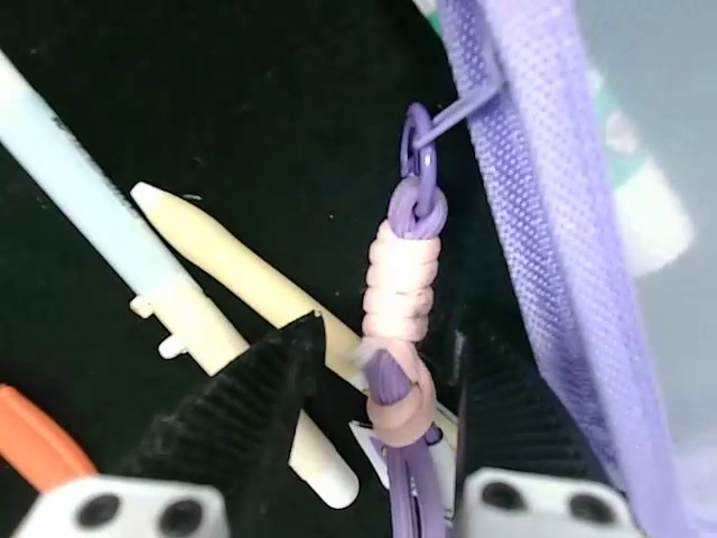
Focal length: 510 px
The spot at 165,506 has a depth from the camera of 74 mm.
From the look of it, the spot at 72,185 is 119 mm from the camera.
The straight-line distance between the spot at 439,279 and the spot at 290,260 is 38 mm.
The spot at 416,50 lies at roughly 111 mm from the camera.
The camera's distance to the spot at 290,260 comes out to 128 mm.
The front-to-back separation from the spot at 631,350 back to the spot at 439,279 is 34 mm.
